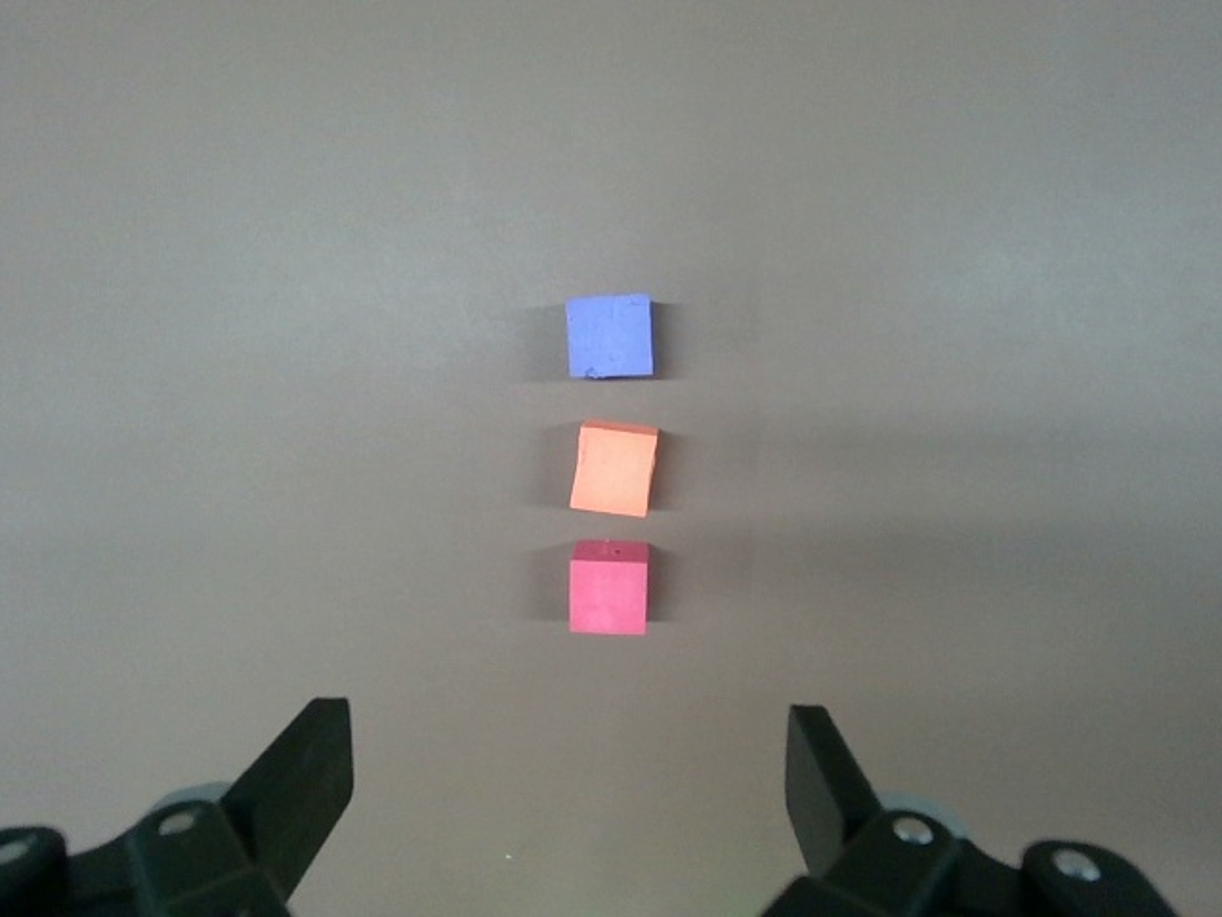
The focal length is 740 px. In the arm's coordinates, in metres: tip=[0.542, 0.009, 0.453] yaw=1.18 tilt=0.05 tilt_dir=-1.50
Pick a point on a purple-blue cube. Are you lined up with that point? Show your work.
Purple-blue cube: pixel (611, 339)
Going straight down, the gripper lands at: (629, 489)
Gap right in the image ≈ -0.011 m
Gap up in the image ≈ 0.112 m
Image right, in the arm's axes = (cos(yaw), sin(yaw)) = (cos(1.18), sin(1.18)) = (0.381, 0.925)
Image up, in the arm's axes = (-sin(yaw), cos(yaw)) = (-0.925, 0.381)
Move = gap right × image right + gap up × image up = -0.011 × (0.381, 0.925) + 0.112 × (-0.925, 0.381) = (-0.108, 0.032) m
Goal = tip + move = (0.542, 0.009) + (-0.108, 0.032) = (0.434, 0.041) m
Length of the move = √((-0.108)² + 0.032²) = 0.113 m
Lined up (within 0.02 m)? 0.113 ≥ 0.02, so no
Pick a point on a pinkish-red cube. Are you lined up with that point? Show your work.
Pinkish-red cube: pixel (611, 587)
Going straight down, the gripper lands at: (629, 489)
Gap right in the image ≈ -0.015 m
Gap up in the image ≈ -0.076 m
Image right, in the arm's axes = (cos(yaw), sin(yaw)) = (cos(1.18), sin(1.18)) = (0.381, 0.925)
Image up, in the arm's axes = (-sin(yaw), cos(yaw)) = (-0.925, 0.381)
Move = gap right × image right + gap up × image up = -0.015 × (0.381, 0.925) + (-0.076) × (-0.925, 0.381) = (0.065, -0.043) m
Goal = tip + move = (0.542, 0.009) + (0.065, -0.043) = (0.607, -0.034) m
Length of the move = √(0.065² + (-0.043)²) = 0.078 m
Lined up (within 0.02 m)? 0.078 ≥ 0.02, so no
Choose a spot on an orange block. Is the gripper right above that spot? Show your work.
Orange block: pixel (617, 470)
Going straight down, the gripper lands at: (629, 489)
Gap right in the image ≈ -0.009 m
Gap up in the image ≈ 0.015 m
Image right, in the arm's axes = (cos(yaw), sin(yaw)) = (cos(1.18), sin(1.18)) = (0.381, 0.925)
Image up, in the arm's axes = (-sin(yaw), cos(yaw)) = (-0.925, 0.381)
Move = gap right × image right + gap up × image up = -0.009 × (0.381, 0.925) + 0.015 × (-0.925, 0.381) = (-0.017, -0.003) m
Goal = tip + move = (0.542, 0.009) + (-0.017, -0.003) = (0.525, 0.006) m
Length of the move = √((-0.017)² + (-0.003)²) = 0.017 m
Lined up (within 0.02 m)? 0.017 < 0.02, so yes
